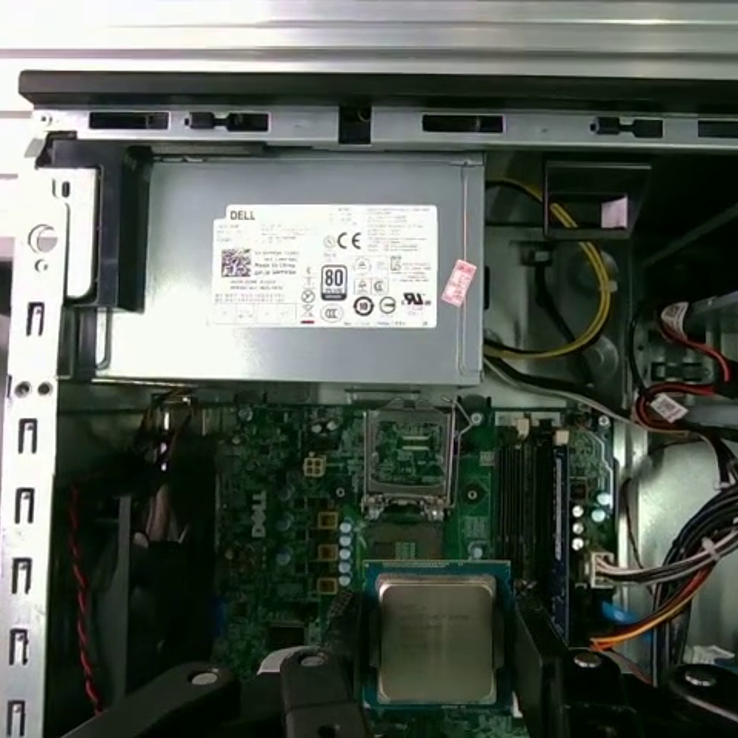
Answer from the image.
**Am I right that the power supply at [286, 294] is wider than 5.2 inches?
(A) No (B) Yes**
A

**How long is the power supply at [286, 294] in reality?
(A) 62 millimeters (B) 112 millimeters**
B

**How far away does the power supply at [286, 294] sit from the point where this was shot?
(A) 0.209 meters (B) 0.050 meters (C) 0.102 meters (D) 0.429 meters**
A

